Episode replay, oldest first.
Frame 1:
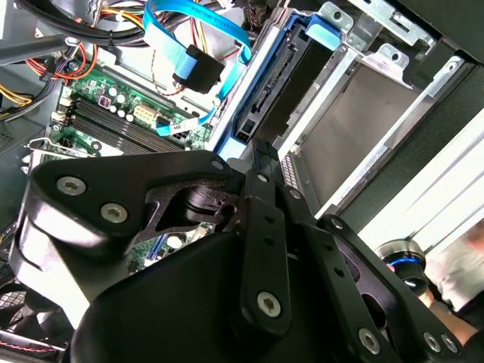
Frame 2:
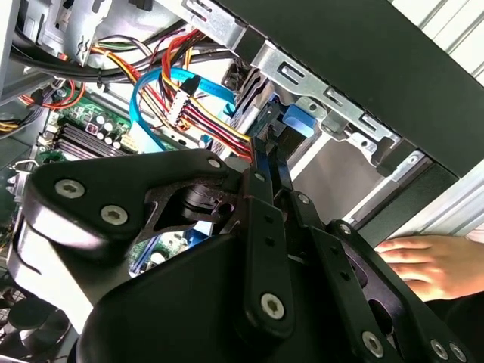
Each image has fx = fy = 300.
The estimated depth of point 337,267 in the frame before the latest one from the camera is 87 millimetres.
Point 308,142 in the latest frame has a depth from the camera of 167 millimetres.
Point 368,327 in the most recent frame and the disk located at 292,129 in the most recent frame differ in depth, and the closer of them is point 368,327 in the most recent frame.
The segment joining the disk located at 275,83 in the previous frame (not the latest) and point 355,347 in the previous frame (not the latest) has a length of 129 millimetres.
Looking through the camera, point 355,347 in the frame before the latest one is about 65 millimetres away.
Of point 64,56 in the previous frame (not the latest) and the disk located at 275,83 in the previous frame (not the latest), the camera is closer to the disk located at 275,83 in the previous frame (not the latest).
